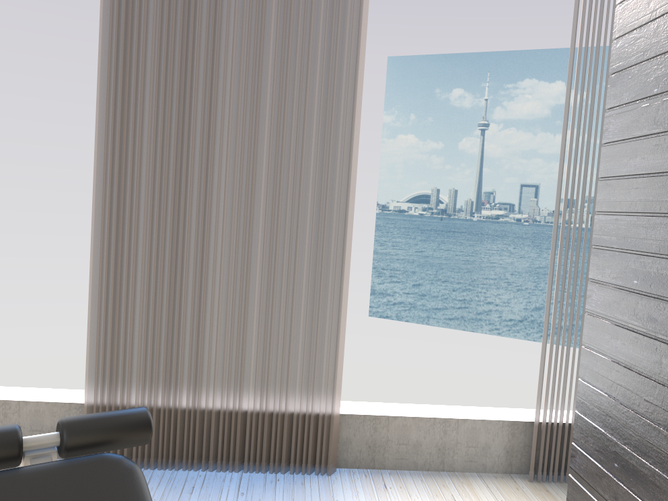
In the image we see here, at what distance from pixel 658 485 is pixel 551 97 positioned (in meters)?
30.7

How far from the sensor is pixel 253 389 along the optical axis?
268cm

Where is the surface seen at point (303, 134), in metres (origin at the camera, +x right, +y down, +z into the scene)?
(-0.13, -0.50, 2.59)

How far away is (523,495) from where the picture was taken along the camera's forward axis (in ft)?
8.69

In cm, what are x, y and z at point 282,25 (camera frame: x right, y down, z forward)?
(-22, -97, 257)

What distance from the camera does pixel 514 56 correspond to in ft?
99.5

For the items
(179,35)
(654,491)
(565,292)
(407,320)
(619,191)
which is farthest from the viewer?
(407,320)

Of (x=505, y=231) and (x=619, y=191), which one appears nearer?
(x=619, y=191)

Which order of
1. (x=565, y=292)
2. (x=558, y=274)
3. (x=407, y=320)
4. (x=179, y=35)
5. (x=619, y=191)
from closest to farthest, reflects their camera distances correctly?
(x=619, y=191), (x=179, y=35), (x=558, y=274), (x=565, y=292), (x=407, y=320)

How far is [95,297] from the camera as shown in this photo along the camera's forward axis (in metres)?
2.59

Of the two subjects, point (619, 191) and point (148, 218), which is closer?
point (619, 191)

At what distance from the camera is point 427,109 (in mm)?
32414

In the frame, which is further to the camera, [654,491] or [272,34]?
[272,34]

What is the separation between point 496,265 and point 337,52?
29811mm

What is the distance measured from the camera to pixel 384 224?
33724mm

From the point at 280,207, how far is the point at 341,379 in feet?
2.72

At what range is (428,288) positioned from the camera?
32.7 meters

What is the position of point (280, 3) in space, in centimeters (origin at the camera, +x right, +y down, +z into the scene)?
(-23, -105, 254)

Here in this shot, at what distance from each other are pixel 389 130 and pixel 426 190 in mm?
4027

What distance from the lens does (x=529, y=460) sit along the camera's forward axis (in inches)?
113

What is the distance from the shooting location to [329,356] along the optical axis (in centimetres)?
267

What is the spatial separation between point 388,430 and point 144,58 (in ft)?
6.49

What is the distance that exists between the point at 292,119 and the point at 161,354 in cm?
118
